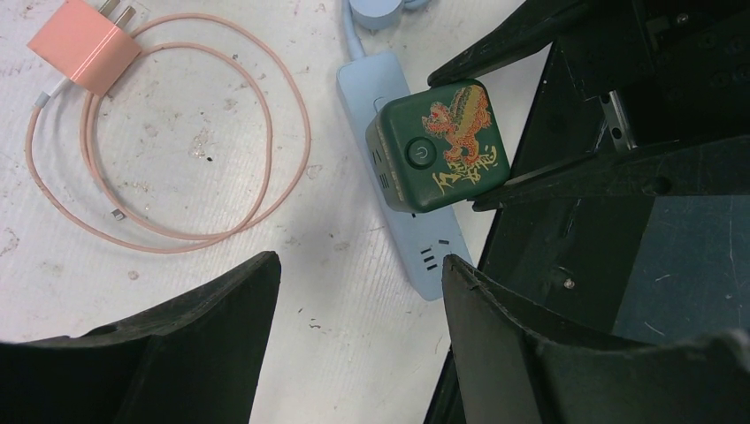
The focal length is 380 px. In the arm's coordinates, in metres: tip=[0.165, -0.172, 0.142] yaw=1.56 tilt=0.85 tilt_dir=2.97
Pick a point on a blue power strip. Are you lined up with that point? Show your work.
Blue power strip: pixel (425, 233)
Spot straight below the gripper: (333, 231)
Error right in the picture: about 0.062 m
Error up in the picture: about 0.000 m
Picture right, in the arm's axes = (cos(yaw), sin(yaw)) = (cos(1.56), sin(1.56)) = (0.011, 1.000)
Picture up, in the arm's axes = (-sin(yaw), cos(yaw)) = (-1.000, 0.011)
Move = error right * picture right + error up * picture up = 0.062 * (0.011, 1.000) + 0.000 * (-1.000, 0.011) = (0.001, 0.062) m
Goal = tip + move = (0.165, -0.172) + (0.001, 0.062) = (0.166, -0.110) m
Length of the move = sqrt(0.001^2 + 0.062^2) = 0.062 m
Lined up (within 0.02 m)? 0.062 >= 0.02, so no
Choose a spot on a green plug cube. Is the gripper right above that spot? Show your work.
Green plug cube: pixel (433, 132)
Spot straight below the gripper: (333, 231)
Error right in the picture: about 0.038 m
Error up in the picture: about 0.055 m
Picture right, in the arm's axes = (cos(yaw), sin(yaw)) = (cos(1.56), sin(1.56)) = (0.011, 1.000)
Picture up, in the arm's axes = (-sin(yaw), cos(yaw)) = (-1.000, 0.011)
Move = error right * picture right + error up * picture up = 0.038 * (0.011, 1.000) + 0.055 * (-1.000, 0.011) = (-0.055, 0.039) m
Goal = tip + move = (0.165, -0.172) + (-0.055, 0.039) = (0.110, -0.133) m
Length of the move = sqrt((-0.055)^2 + 0.039^2) = 0.067 m
Lined up (within 0.02 m)? 0.067 >= 0.02, so no
